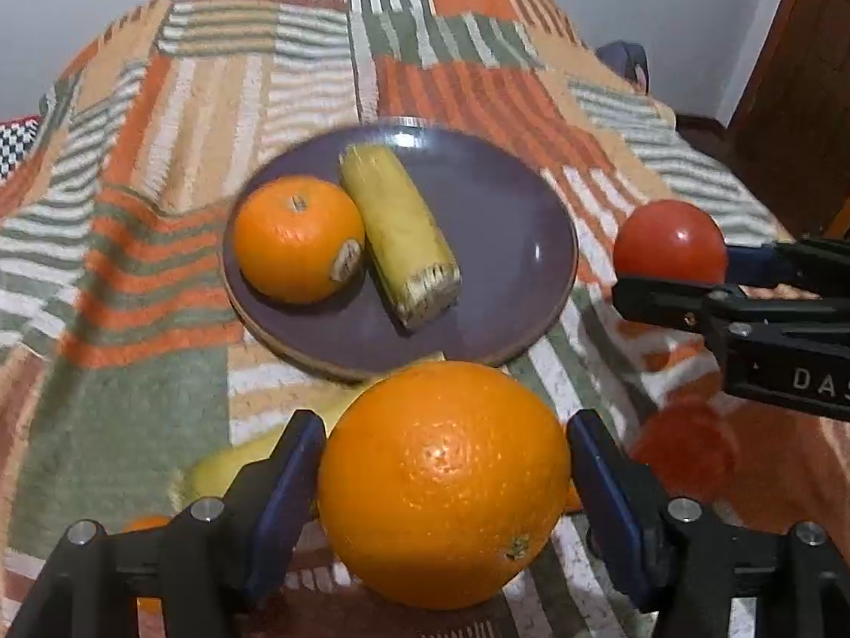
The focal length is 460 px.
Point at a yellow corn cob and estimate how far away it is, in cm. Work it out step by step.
Position in the image: (399, 234)
Endpoints: (368, 243), (431, 214)
Span in pixels = √((431 − 368)² + (243 − 214)²) = 69 px
Actual span ≈ 3.4 cm
Depth = focal length × actual span ÷ span in pixels = 460 × 3.4 ÷ 69 = 22.7 cm
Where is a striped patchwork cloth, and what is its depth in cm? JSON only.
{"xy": [145, 205], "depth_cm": 23.8}
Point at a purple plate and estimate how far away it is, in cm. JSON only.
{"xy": [508, 234], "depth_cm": 26.1}
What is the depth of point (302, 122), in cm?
32.4
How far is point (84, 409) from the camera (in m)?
0.16
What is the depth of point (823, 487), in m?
0.16
